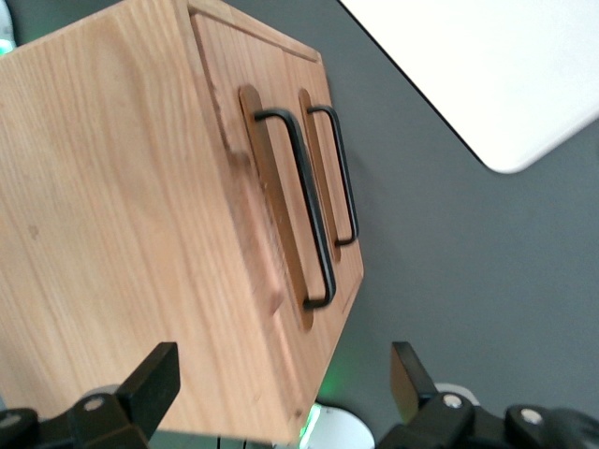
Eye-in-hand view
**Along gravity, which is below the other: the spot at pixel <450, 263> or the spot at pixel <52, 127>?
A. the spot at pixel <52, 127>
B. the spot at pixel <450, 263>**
B

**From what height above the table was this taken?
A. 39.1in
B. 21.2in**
B

